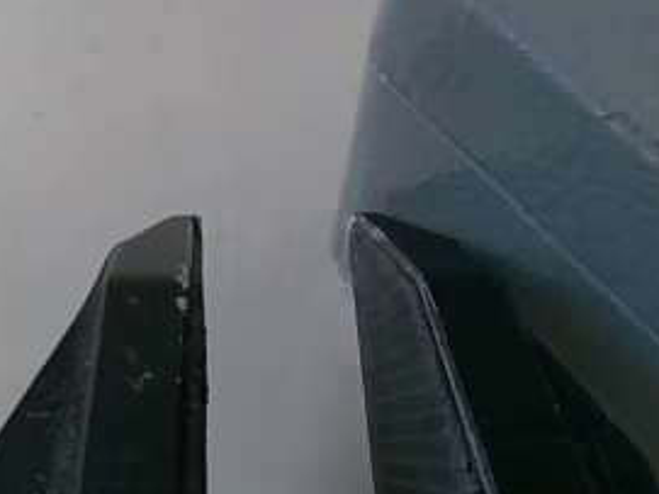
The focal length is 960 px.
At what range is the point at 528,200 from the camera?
0.261ft

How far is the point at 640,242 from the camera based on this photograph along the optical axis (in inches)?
2.88

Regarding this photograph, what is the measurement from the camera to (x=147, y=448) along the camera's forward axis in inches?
2.53

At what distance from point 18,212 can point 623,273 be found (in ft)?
0.25

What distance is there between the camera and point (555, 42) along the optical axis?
0.07m

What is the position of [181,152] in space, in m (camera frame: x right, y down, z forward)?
(-0.020, -0.013, 0.125)

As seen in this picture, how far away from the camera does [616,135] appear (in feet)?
0.23

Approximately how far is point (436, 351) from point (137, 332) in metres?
0.02

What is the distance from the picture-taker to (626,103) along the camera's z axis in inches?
2.75

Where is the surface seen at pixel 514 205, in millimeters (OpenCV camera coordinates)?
(15, -4, 81)

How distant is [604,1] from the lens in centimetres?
7.3

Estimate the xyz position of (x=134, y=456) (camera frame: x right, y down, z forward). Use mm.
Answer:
(-13, 14, 64)

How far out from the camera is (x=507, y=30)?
2.83 inches

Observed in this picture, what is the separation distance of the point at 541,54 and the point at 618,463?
0.03m

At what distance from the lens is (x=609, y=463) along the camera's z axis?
0.07 meters
